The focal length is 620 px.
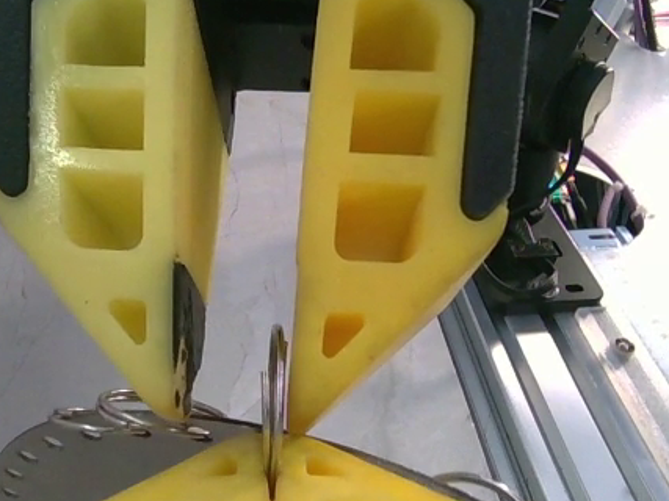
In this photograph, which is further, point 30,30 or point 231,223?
point 231,223

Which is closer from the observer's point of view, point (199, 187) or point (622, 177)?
point (199, 187)

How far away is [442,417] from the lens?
0.318 m

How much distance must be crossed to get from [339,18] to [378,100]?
0.038 feet

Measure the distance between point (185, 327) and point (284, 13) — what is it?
0.225 ft

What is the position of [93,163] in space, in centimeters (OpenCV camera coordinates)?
(-3.1, -1.1, 7.7)

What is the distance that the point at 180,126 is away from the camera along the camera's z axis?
0.081 metres

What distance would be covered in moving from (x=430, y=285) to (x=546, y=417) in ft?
0.899

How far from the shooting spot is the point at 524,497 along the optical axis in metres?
0.292

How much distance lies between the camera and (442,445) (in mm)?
306

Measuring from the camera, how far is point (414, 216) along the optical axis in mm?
82

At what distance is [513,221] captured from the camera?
406 mm

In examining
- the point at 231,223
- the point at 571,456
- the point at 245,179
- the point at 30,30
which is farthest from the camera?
the point at 245,179

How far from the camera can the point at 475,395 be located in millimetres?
331

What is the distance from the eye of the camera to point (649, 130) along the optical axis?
548 mm

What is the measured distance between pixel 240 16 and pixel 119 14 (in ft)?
0.142

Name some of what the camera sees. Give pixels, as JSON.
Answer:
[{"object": "keyring", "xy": [278, 379]}]

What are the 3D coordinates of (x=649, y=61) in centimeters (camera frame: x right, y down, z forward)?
(31.7, -19.2, 65.3)
